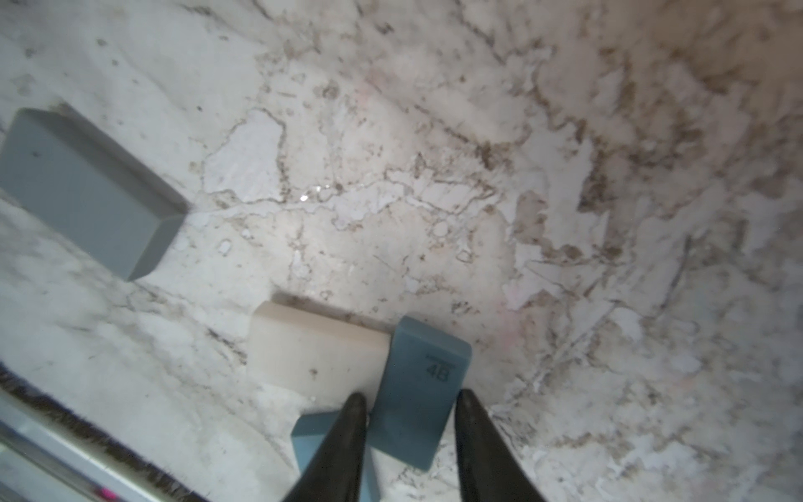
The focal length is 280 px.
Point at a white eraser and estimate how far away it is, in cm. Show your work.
Location: (319, 356)
Edge pixels: (249, 338), (382, 374)
Apparent size = √((382 − 249)² + (374 − 338)²) = 138 px
Physical size ≈ 4.5 cm
Distance = focal length × physical size / apparent size = 280 × 4.5 / 138 = 9.1 cm
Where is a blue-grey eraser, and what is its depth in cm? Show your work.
Location: (430, 358)
Edge pixels: (390, 455), (439, 330)
Apparent size = √((439 − 390)² + (455 − 330)²) = 134 px
Physical size ≈ 4.5 cm
Distance = focal length × physical size / apparent size = 280 × 4.5 / 134 = 9.4 cm
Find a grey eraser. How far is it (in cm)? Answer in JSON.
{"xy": [73, 178], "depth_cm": 7.9}
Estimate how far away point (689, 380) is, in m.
0.100
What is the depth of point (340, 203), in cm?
8.9
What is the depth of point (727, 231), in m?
0.088
